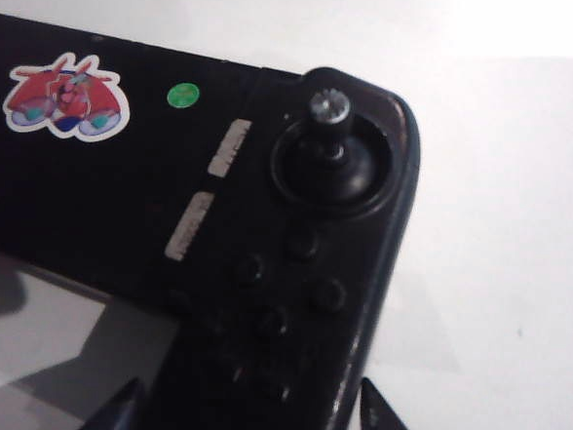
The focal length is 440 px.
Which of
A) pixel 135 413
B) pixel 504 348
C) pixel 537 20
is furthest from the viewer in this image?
pixel 537 20

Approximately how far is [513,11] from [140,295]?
16.3cm

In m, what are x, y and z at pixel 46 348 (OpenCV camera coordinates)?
(-0.071, 0.040, 0.134)

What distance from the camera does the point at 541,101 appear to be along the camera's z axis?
14.6 cm

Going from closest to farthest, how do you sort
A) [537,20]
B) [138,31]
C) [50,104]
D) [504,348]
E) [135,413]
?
[135,413]
[504,348]
[50,104]
[537,20]
[138,31]

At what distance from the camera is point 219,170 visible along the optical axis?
11.5 cm

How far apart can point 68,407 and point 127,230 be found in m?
0.055

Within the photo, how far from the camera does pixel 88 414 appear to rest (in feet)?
0.406

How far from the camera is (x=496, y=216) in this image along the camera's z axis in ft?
0.432

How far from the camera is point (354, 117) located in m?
0.103

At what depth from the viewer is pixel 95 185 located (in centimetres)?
12.1

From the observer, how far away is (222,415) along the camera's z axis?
8.3 cm

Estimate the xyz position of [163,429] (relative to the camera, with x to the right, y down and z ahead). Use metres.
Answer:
(-0.023, 0.041, 0.085)

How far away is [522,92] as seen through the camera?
148 millimetres

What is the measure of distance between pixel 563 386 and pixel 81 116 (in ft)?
0.493

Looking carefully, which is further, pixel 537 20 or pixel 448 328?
pixel 537 20

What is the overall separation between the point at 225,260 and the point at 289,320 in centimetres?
2.1

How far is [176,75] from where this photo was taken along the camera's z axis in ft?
0.440

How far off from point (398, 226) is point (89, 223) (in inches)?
3.08

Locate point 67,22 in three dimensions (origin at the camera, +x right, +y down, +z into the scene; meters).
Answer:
(-0.097, -0.086, 0.199)

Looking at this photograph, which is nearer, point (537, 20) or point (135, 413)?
point (135, 413)

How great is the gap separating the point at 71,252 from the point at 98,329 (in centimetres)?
3.2
